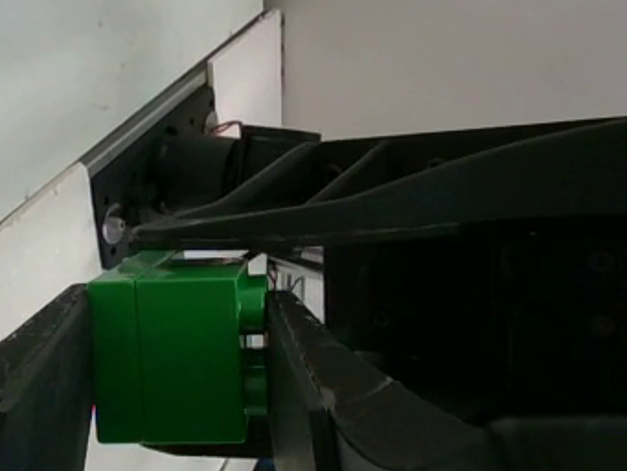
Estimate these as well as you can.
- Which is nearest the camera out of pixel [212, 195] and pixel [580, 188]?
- pixel [580, 188]
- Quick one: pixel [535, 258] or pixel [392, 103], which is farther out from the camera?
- pixel [392, 103]
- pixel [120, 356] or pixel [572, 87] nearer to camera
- pixel [120, 356]
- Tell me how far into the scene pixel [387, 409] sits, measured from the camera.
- around 8.5 cm
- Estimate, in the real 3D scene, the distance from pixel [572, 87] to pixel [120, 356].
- around 67.9 cm
